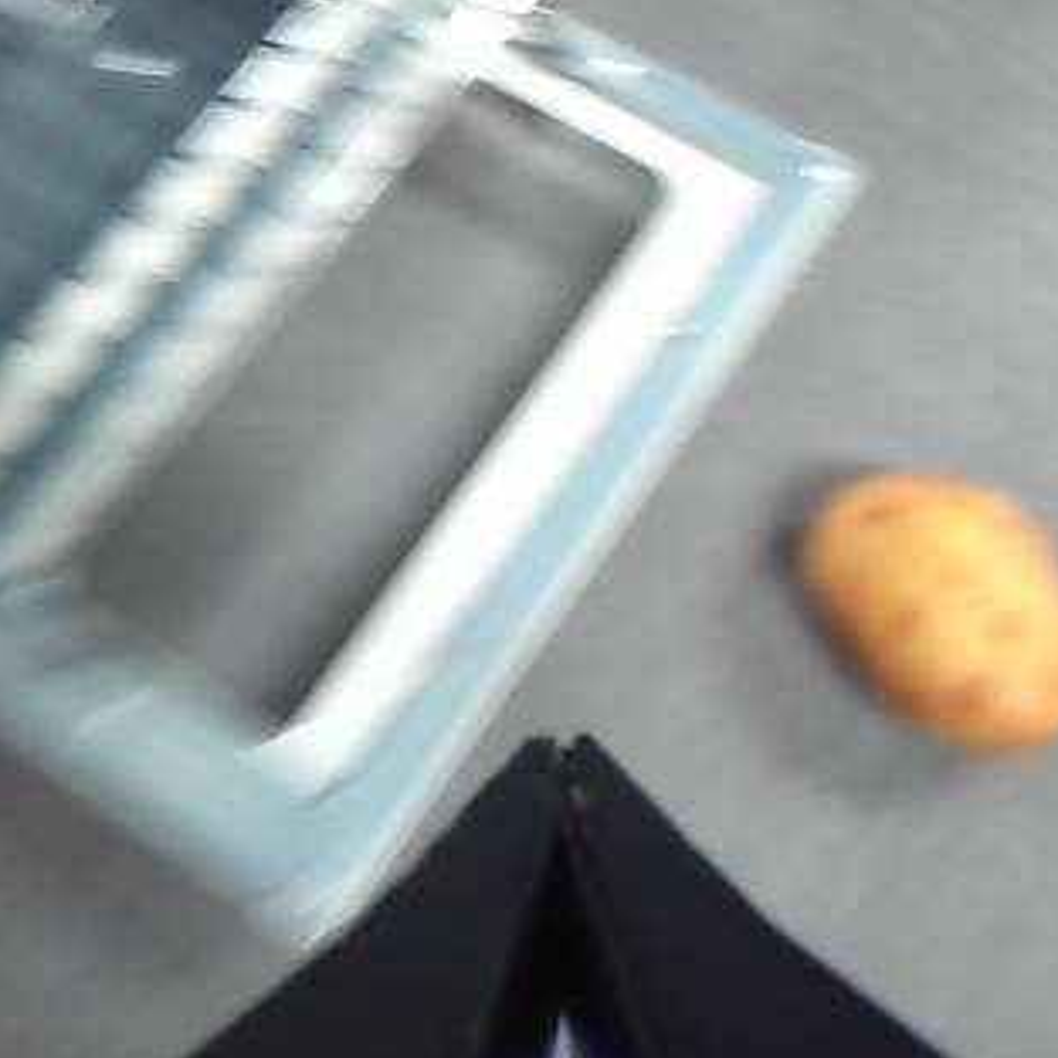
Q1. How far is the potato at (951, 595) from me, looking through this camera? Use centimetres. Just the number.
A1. 43

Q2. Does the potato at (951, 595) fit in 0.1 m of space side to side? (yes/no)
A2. yes

